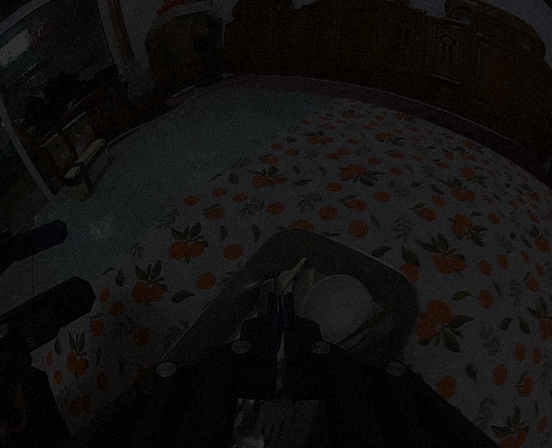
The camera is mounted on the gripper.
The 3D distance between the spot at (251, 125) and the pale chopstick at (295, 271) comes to 15.0 inches.
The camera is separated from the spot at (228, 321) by 6.8 inches.
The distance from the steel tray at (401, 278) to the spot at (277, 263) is 4.0 inches.
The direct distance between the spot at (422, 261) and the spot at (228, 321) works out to 7.6 inches.
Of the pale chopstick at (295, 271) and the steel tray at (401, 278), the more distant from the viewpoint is the pale chopstick.
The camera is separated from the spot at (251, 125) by 18.9 inches.
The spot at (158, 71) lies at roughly 51.6 inches from the camera.
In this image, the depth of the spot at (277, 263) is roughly 7.9 inches.
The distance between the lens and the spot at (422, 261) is 8.1 inches.
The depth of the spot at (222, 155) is 16.0 inches.
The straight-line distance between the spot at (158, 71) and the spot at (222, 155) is 61.0 inches.
